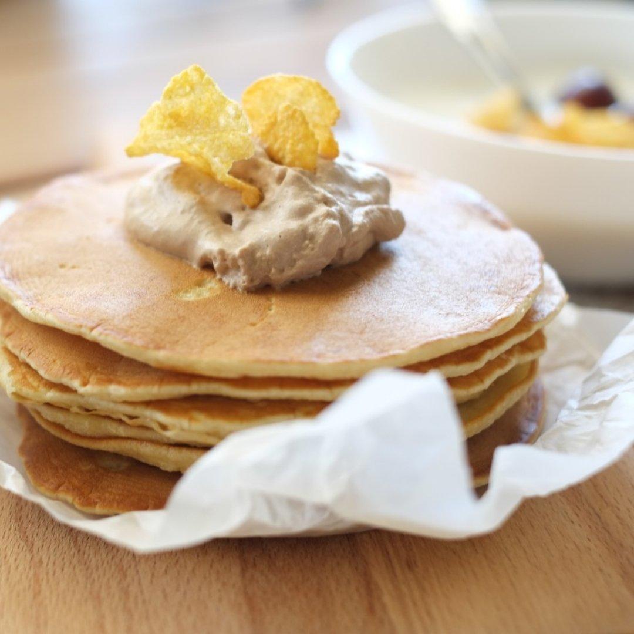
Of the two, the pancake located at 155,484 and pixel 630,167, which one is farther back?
Pixel 630,167 lies farther out.
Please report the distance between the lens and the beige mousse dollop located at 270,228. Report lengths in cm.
I'd say 30.5 cm.
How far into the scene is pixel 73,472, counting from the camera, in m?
Depth: 0.305 m.
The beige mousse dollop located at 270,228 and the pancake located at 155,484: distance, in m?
0.064 m or so.
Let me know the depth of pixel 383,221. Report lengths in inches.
12.6 in.
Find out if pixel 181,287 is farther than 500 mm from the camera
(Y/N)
N
